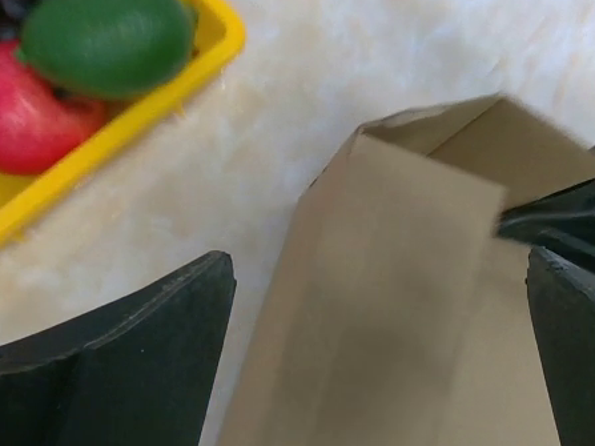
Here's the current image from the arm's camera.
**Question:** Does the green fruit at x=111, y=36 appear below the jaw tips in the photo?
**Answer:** no

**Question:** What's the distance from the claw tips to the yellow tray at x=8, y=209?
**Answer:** 0.232 m

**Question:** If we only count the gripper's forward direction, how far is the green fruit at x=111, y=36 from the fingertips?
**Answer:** 0.144 m

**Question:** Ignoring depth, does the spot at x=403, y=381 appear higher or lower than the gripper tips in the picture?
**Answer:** lower

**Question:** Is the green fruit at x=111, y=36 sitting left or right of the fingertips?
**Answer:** left

